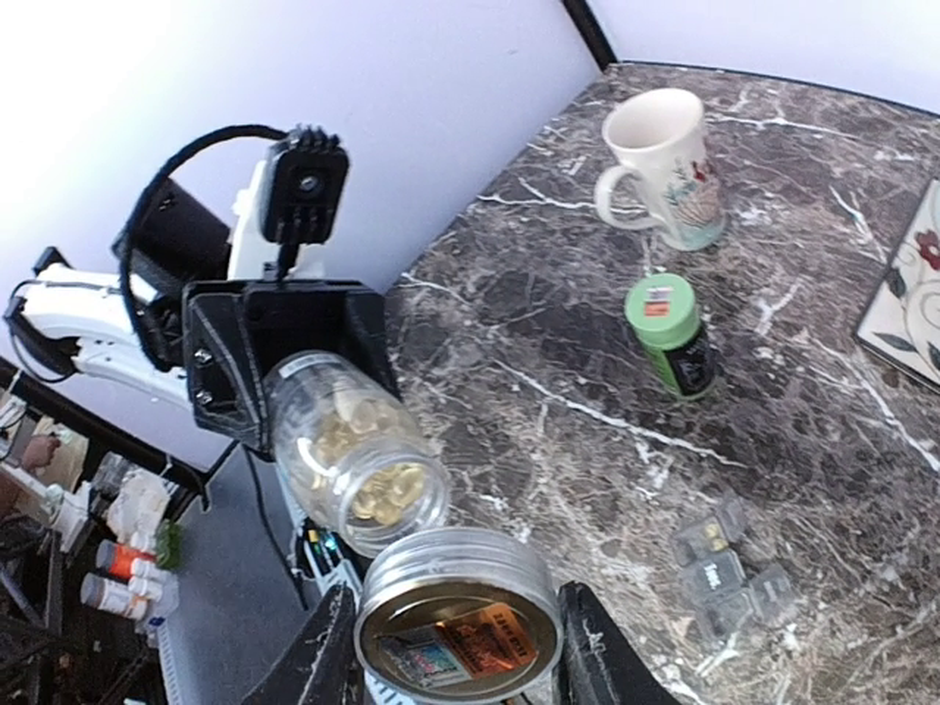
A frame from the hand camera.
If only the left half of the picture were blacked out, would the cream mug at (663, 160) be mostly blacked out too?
No.
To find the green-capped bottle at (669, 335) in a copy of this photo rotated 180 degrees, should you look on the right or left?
Left.
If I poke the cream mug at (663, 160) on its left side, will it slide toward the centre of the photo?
No.
